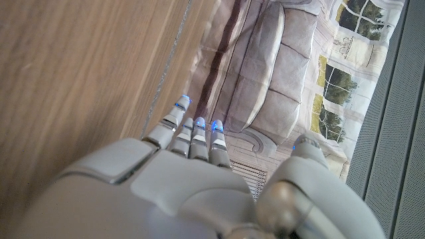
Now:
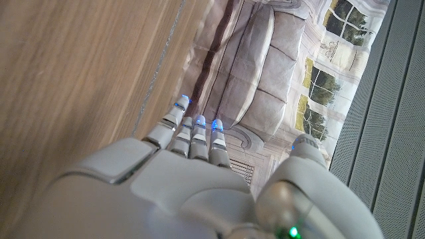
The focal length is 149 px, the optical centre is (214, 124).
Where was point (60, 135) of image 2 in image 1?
[56, 143]
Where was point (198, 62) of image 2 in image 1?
[206, 64]
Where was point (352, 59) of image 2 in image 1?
[369, 54]
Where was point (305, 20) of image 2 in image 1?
[317, 16]
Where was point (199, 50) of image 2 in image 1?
[207, 52]
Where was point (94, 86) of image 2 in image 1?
[97, 86]
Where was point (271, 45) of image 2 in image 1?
[282, 43]
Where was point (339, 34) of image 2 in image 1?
[353, 30]
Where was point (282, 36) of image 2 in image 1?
[293, 33]
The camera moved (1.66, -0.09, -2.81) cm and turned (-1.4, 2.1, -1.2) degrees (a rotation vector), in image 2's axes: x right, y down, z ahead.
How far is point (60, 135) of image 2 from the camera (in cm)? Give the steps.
Match in image 1: (56, 143)
Lens distortion: small
Corrected for the turn = (56, 143) rotated by (1.4, -2.1, 1.2) degrees = (44, 137)
Shift in x = 44 − 60 = -16 px
Pixels from centre = 44 − 214 = -170 px
Depth = (focal length × move right − pixels from centre × move ahead) ÷ shift = (149 × 1.66 − (-170) × (-2.81)) ÷ (-16) = (247.34 − 477.7) ÷ (-16) = -230.36 ÷ (-16) = 14.4 cm
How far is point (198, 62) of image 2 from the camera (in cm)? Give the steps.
Match in image 1: (206, 64)
Lens distortion: small, but non-square pixels can throw off triangulation
Estimated depth ≈ 60.4 cm
